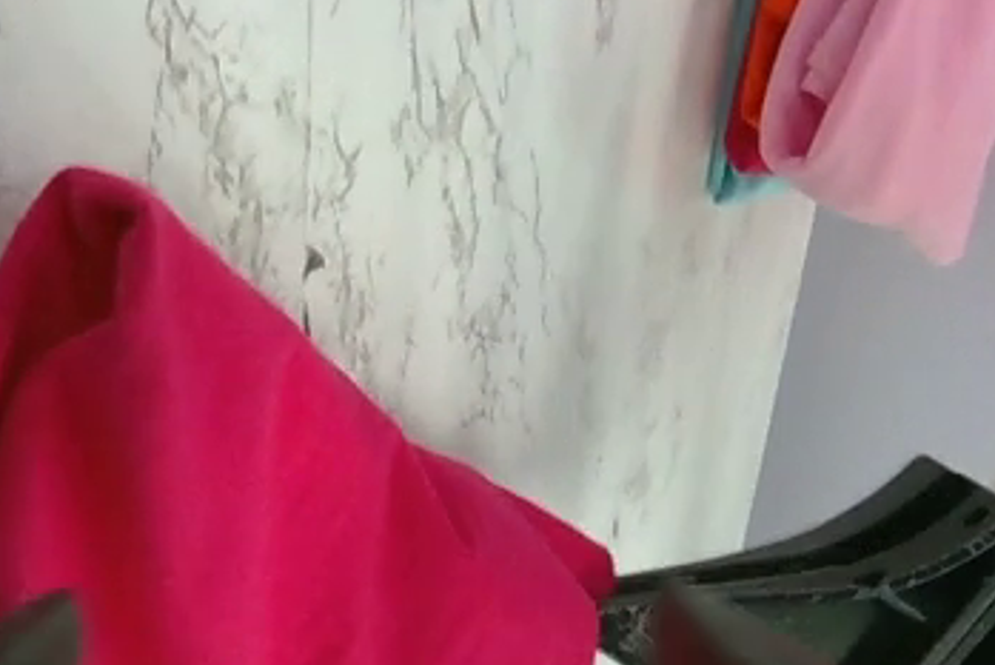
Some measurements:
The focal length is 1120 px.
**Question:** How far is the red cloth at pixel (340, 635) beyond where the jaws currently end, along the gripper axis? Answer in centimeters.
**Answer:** 3.8 centimeters

